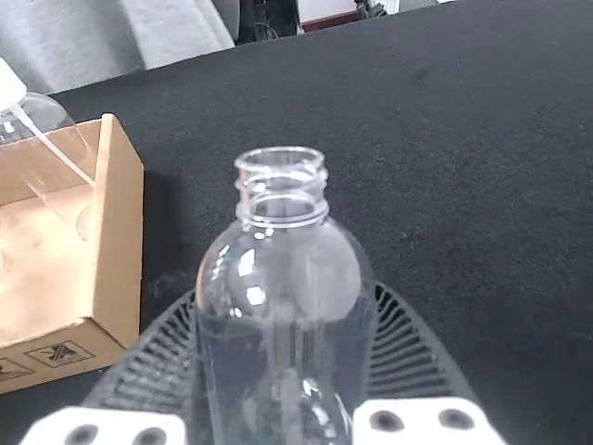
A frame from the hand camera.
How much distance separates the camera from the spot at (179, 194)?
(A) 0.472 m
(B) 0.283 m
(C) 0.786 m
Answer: (B)
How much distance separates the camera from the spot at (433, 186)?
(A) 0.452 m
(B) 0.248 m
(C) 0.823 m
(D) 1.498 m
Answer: (B)
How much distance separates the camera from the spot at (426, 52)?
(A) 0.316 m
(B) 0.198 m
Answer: (A)
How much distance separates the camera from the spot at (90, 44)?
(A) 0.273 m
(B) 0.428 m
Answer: (B)
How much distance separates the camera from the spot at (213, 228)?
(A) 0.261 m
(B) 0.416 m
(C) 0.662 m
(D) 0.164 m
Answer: (A)
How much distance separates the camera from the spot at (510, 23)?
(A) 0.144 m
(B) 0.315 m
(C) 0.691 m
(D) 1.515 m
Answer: (B)
